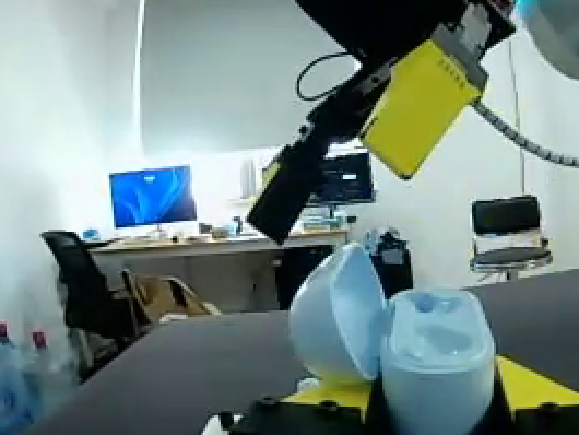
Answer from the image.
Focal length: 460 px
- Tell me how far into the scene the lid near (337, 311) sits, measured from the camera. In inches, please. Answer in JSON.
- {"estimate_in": 4.2}
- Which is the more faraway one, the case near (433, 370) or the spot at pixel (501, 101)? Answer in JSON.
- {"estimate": "spot at pixel (501, 101)"}
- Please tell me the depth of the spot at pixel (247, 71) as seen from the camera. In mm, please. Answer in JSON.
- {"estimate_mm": 2804}
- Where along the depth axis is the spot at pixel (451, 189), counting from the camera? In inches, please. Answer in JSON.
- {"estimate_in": 101.3}
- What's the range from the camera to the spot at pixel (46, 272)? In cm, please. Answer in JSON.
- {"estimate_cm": 233.2}
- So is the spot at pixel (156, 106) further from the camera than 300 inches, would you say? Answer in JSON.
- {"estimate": false}
